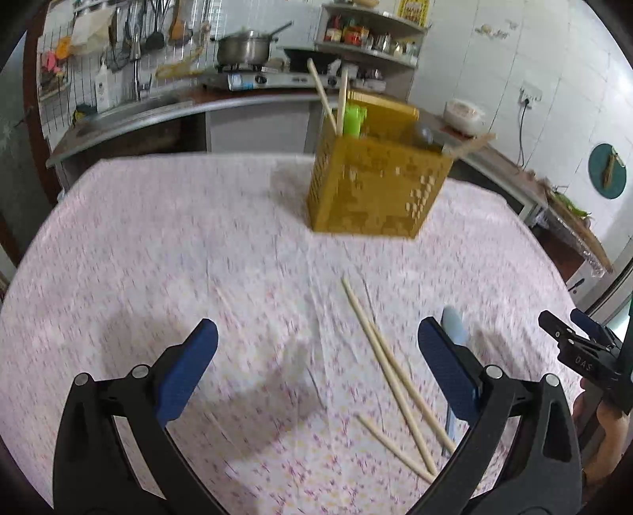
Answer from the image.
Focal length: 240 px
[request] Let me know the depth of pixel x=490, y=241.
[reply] Approximately 0.374 m
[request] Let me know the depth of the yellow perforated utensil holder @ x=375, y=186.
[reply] Approximately 0.262 m
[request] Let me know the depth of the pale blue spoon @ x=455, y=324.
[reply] Approximately 0.238 m
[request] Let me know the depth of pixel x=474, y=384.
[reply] Approximately 0.057 m
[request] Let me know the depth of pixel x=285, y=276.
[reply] Approximately 0.247 m
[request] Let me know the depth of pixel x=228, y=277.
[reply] Approximately 0.233 m
